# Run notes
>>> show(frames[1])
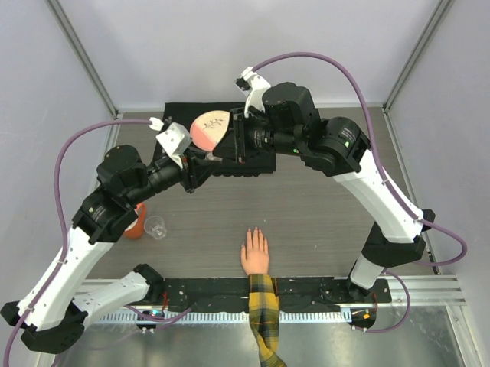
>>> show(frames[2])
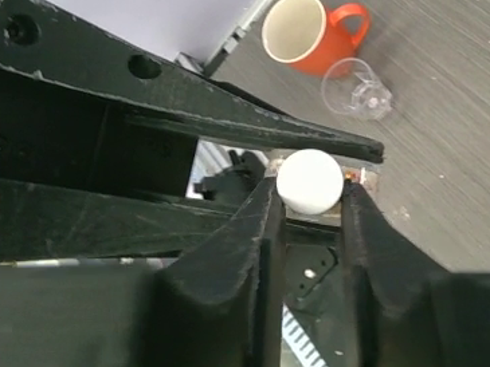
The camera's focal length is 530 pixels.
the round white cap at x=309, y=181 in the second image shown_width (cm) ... 1.6
